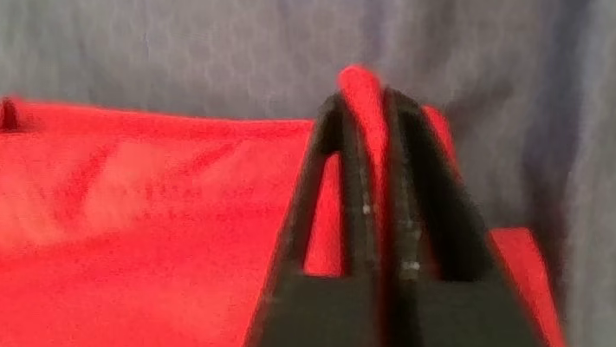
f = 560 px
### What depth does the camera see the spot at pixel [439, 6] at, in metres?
0.135 metres

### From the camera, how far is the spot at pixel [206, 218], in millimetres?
144 millimetres

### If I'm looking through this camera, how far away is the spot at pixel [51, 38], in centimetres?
16.6 centimetres

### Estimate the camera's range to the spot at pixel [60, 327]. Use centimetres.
14.2 centimetres

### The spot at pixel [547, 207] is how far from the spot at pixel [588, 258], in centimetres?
1.5 centimetres

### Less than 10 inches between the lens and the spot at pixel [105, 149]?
yes

